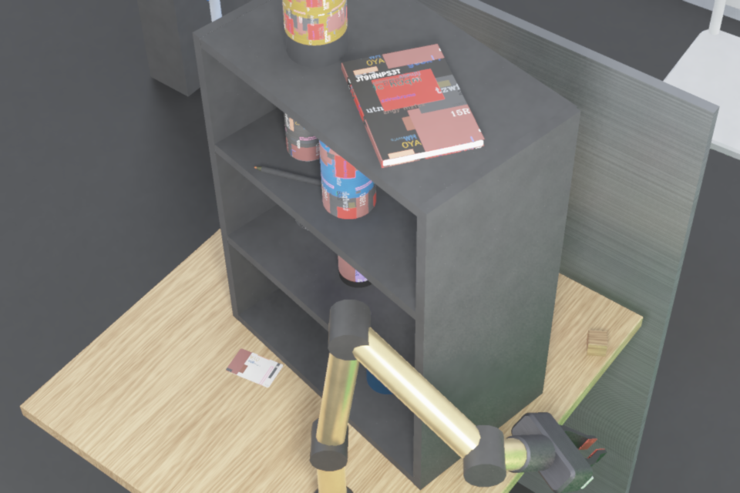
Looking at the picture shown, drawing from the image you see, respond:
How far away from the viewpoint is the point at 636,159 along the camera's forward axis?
2.307 metres

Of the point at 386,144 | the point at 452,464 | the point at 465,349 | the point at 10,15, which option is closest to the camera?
the point at 386,144

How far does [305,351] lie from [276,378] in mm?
69

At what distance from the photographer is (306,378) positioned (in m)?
2.304

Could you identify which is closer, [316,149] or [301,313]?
[316,149]

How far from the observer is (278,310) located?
7.889 ft

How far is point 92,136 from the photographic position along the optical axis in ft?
13.348

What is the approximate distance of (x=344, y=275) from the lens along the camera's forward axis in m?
2.153

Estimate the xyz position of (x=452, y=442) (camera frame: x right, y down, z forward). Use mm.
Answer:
(107, 257, 1764)

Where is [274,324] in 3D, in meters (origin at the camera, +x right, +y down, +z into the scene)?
(-0.170, 0.138, 2.383)

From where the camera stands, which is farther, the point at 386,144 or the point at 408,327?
the point at 408,327

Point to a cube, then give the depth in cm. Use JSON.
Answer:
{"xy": [597, 343], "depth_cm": 232.5}

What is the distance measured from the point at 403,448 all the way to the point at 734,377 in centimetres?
150.2

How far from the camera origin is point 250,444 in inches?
88.01

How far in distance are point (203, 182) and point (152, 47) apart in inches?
19.91

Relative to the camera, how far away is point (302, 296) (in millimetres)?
2152

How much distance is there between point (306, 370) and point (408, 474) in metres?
0.271

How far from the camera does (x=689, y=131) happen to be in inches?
86.29
